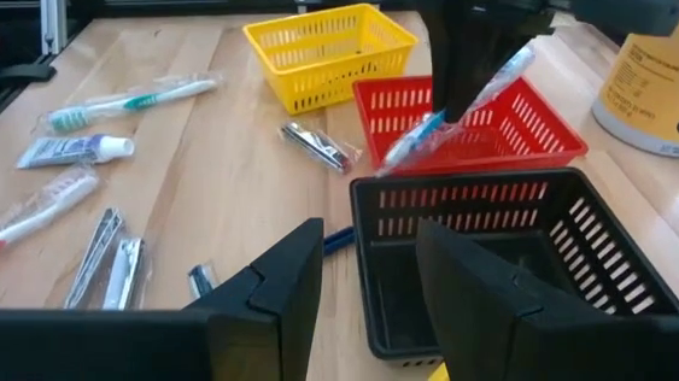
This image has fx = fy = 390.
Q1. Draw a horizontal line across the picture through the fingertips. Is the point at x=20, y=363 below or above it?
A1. below

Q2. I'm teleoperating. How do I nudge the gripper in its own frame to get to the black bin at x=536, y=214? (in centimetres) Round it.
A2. right by 12 / down by 7 / forward by 14

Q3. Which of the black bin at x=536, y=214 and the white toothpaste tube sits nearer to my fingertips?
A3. black bin

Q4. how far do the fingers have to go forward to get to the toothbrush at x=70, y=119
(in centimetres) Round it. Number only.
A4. 27

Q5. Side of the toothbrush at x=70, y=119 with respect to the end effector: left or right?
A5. left

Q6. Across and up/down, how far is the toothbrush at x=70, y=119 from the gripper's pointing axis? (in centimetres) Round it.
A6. left by 27 / down by 3

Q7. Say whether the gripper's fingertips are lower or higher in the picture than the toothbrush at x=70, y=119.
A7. lower

